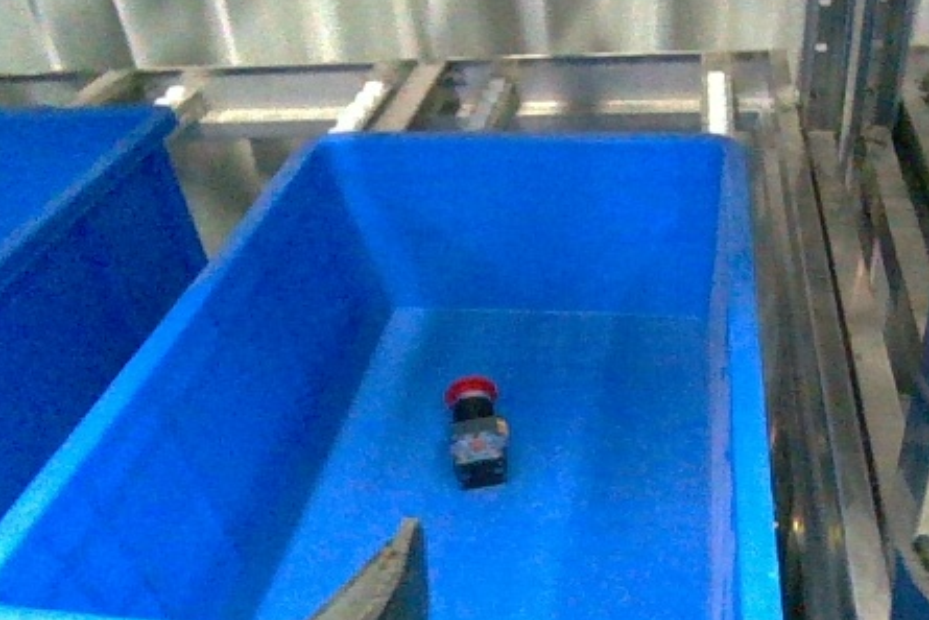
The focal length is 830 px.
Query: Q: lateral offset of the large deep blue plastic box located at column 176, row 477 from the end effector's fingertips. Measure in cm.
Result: left 24
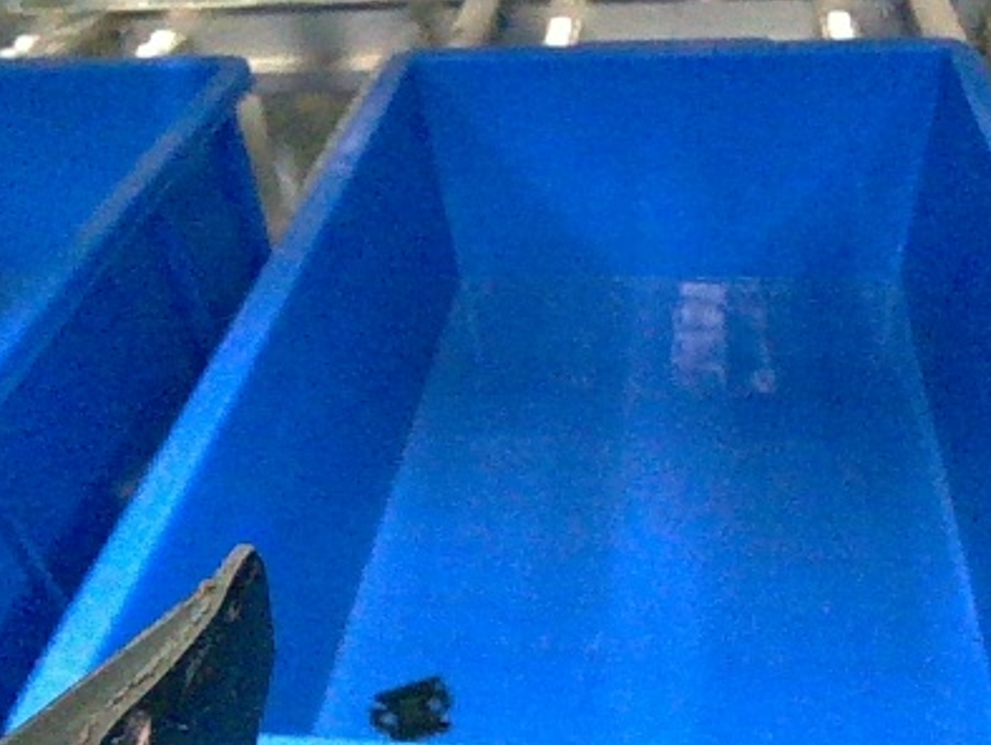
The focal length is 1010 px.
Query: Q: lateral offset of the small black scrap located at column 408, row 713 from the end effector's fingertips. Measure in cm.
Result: left 9
